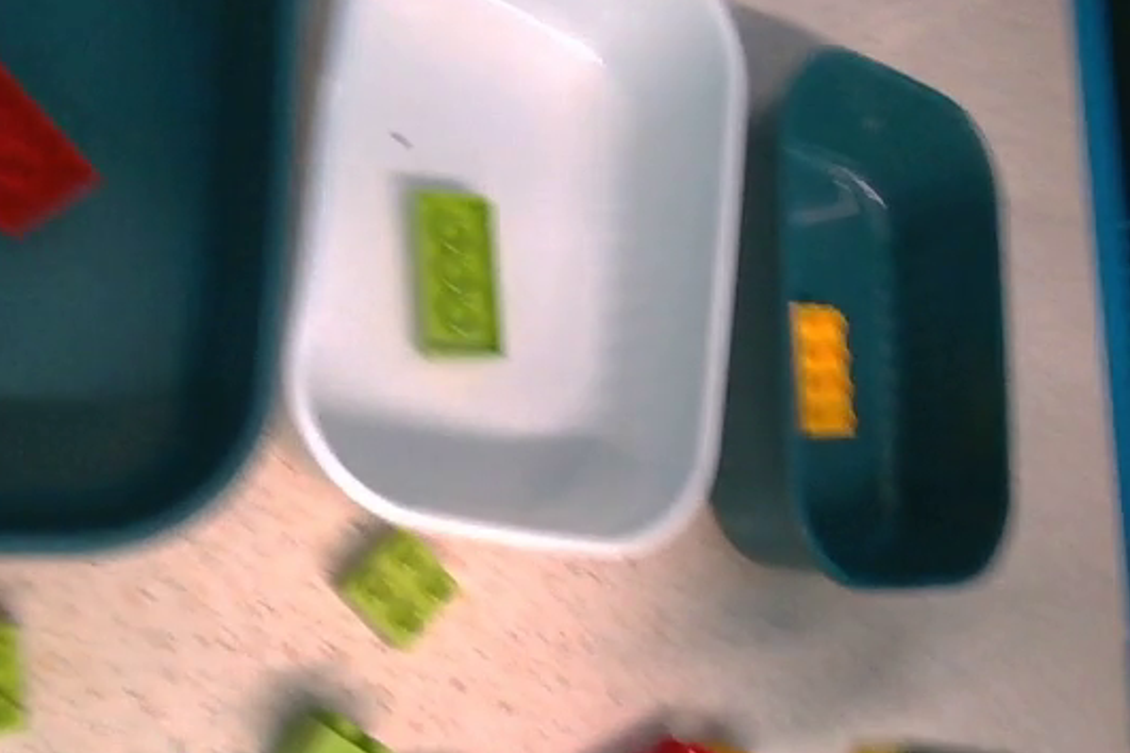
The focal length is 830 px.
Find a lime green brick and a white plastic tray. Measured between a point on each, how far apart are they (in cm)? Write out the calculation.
Lime green brick: pixel (456, 266), depth ≈ 32.3 cm
White plastic tray: pixel (701, 122), depth ≈ 34.3 cm
Offset across the image ≈ 12.0 cm
Depth offset = 34.3 − 32.3 = 2.0 cm
Distance = √(offset across the image² + depth offset²) = √(12.0² + 2.0²) = 12.2 cm
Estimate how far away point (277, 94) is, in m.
0.24
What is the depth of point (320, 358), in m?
0.30
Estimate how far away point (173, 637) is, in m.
0.28
